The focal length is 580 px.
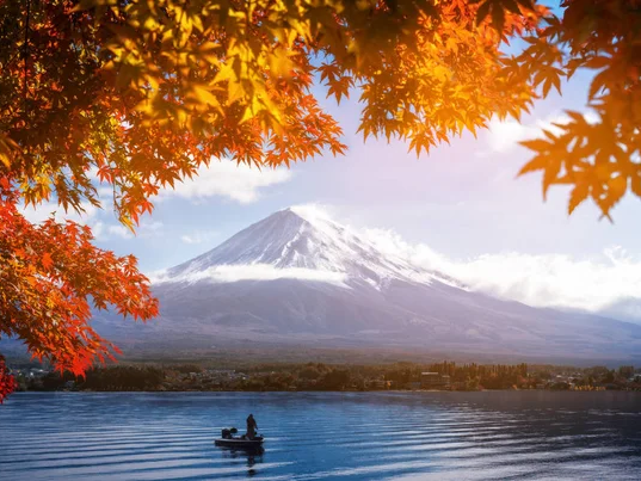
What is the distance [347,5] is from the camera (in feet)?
11.9

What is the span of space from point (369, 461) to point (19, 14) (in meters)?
66.8

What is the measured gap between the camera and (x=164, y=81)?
4.40m

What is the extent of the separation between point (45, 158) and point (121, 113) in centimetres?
133

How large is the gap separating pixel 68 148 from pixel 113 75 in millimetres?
1280

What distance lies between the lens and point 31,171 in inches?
253

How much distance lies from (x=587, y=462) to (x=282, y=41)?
261 feet

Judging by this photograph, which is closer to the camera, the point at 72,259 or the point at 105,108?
the point at 105,108

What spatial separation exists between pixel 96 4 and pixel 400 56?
11.7 ft

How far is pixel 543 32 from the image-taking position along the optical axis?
169 inches

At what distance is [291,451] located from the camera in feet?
236

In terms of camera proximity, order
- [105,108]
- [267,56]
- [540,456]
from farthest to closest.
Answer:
[540,456], [105,108], [267,56]

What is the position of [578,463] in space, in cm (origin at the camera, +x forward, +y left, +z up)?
(6897, -3071, -2658)

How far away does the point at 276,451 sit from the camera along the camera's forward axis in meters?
72.2

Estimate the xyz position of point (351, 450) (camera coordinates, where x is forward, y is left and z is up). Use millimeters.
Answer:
(73069, -3897, -26319)

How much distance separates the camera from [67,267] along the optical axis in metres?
10.0

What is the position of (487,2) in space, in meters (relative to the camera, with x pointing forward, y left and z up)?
(3.72, -1.07, 1.52)

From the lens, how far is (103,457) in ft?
212

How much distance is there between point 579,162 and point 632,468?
7685 centimetres

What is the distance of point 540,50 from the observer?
14.7 ft

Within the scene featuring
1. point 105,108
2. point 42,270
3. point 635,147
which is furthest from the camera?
point 42,270

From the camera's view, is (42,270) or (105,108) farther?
(42,270)
